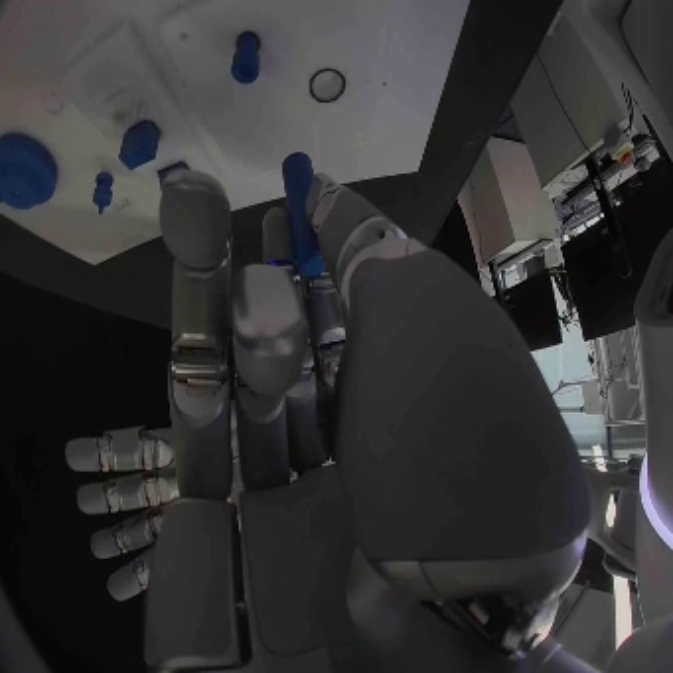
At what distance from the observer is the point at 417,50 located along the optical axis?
4.50 inches

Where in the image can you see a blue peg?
[300,198]

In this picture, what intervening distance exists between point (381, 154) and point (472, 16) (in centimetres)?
11.7

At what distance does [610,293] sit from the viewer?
0.623 m

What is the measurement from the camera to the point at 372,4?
8.8 centimetres

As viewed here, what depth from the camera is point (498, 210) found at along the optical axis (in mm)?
1161

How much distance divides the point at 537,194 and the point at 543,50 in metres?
0.760

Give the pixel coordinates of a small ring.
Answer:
(324,85)

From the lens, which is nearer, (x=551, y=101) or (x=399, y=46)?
(x=399, y=46)

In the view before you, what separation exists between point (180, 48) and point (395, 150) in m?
0.171

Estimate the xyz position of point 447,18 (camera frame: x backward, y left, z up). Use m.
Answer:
(-0.095, -0.056, 0.141)

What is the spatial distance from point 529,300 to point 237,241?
4.950 ft

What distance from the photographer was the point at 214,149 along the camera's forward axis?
0.157 m

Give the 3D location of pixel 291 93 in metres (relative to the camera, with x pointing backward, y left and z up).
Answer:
(-0.131, 0.031, 0.113)

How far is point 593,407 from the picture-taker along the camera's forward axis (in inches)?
69.02

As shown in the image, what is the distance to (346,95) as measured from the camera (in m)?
0.139

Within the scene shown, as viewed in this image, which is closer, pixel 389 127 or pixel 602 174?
pixel 389 127

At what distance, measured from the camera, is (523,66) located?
4.76 inches
